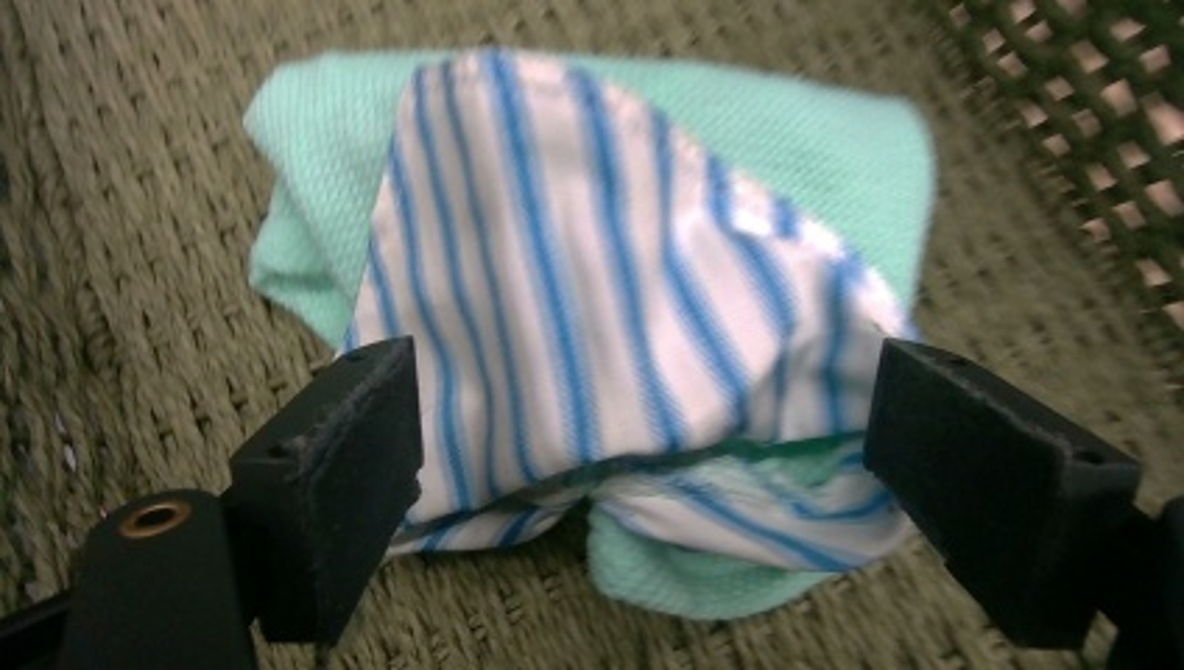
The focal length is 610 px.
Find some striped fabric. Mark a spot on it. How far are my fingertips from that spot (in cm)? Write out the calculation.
Where the fingertips would meet: at (643, 375), depth ≈ 11.4 cm
Striped fabric: at (646, 319), depth ≈ 11.0 cm
Forward = object depth - fingertip depth = 11.0 - 11.4 = -0.4 cm
Right of the fingertips ≈ 0.0 cm
Down from the fingertips ≈ -1.0 cm
Straight-line distance = √(forward² + right² + down²) = √((-0.4)² + 0.0² + (-1.0)²) = 1.1 cm
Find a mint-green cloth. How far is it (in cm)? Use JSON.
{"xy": [827, 143], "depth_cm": 13.3}
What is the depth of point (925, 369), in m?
0.083
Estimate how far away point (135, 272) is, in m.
0.166
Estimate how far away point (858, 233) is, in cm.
13.0
